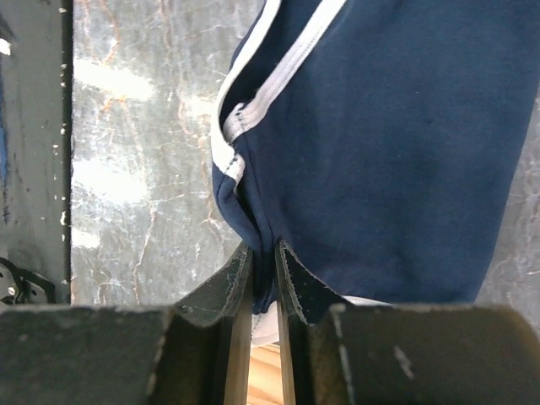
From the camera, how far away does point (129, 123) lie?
210 millimetres

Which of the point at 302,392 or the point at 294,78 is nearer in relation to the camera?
the point at 302,392

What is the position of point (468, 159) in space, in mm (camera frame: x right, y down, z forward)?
(89, -19, 145)

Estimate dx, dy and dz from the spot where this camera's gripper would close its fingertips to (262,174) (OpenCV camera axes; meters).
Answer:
(-0.001, -0.034, 0.001)

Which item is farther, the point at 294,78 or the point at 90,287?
the point at 90,287

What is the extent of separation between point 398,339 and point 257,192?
109mm

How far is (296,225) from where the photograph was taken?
166mm

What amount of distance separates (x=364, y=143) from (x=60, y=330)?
0.486ft

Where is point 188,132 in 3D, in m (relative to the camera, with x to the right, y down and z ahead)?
(-0.048, -0.043, 0.198)

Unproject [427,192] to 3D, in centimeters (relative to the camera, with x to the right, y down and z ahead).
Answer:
(7.5, -0.5, 15.5)

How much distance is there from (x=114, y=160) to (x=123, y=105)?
0.128 ft

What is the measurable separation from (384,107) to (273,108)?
5.1 cm

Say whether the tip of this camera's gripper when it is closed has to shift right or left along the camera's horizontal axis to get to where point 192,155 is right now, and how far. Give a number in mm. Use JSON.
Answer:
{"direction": "left", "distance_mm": 44}

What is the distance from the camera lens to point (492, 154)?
0.466 ft

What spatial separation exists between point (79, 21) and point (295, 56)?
14.1cm

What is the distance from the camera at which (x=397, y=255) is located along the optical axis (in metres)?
0.167

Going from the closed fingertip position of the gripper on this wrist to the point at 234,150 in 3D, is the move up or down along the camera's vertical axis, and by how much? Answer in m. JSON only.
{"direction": "up", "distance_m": 0.041}

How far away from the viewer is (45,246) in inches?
10.96

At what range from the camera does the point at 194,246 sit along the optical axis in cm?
22.5

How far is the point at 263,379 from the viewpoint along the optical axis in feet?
0.657

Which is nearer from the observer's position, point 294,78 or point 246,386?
point 246,386

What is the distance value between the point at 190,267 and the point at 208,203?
0.053 m

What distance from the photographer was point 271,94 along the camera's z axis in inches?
6.11

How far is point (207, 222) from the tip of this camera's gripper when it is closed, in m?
0.076

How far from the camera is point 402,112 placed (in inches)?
5.88

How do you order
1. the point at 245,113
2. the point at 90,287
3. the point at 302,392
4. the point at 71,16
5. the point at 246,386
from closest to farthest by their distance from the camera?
the point at 302,392, the point at 246,386, the point at 245,113, the point at 71,16, the point at 90,287

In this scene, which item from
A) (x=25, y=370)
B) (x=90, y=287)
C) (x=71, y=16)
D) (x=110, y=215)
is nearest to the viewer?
(x=25, y=370)
